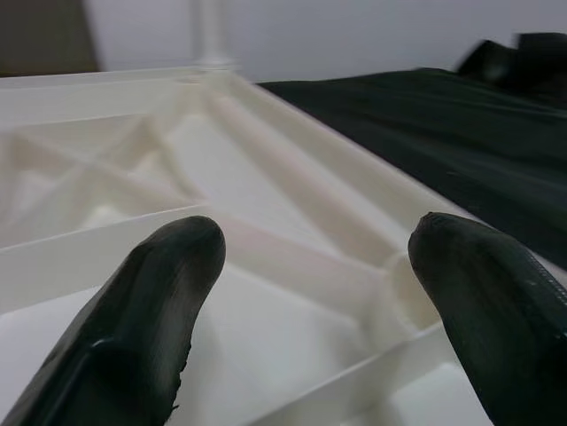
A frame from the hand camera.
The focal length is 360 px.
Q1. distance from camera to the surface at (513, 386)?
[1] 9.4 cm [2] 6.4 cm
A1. 2

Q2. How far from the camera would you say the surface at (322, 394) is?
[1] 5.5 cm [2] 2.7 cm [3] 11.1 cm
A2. 3

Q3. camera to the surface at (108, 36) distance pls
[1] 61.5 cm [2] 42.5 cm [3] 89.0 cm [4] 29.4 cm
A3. 2

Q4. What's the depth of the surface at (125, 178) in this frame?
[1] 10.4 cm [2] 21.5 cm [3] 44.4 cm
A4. 2

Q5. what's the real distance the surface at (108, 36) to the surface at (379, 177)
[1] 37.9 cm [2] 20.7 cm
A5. 1

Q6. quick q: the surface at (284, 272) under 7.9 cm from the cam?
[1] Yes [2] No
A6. 2

